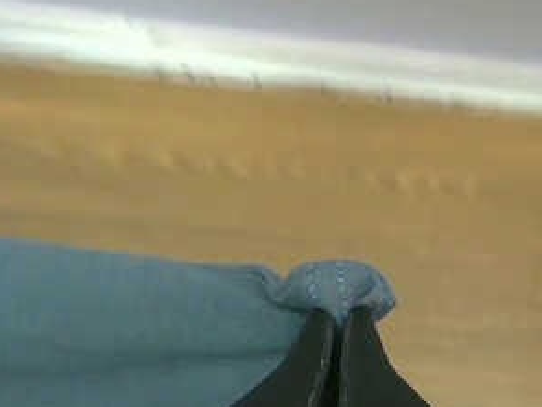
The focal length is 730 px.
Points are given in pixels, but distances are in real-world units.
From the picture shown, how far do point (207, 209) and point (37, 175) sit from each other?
0.373 feet

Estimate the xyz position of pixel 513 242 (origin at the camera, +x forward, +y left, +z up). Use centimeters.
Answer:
(45.1, -15.5, -2.5)

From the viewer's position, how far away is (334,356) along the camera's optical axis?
0.116m

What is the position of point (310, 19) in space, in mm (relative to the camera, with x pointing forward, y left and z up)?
(508, -28, 127)

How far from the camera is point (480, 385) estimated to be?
1.370 ft

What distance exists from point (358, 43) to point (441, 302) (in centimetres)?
19.4

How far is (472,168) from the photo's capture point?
1.552 feet

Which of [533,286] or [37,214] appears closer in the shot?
[533,286]

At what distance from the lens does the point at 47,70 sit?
52.8 cm

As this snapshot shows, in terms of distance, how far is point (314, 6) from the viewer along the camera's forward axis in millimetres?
496

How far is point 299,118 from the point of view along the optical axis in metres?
0.498

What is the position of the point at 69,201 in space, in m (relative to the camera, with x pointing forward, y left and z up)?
(0.488, 0.128, 0.001)

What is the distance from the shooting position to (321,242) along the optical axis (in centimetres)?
46.2

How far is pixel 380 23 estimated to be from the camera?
1.626 feet

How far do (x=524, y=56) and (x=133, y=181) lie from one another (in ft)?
0.913

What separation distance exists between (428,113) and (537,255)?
122mm

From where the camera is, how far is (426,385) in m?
0.421

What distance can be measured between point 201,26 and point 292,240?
0.572 feet

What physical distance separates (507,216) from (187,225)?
206 millimetres

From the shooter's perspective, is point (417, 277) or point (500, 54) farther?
point (500, 54)
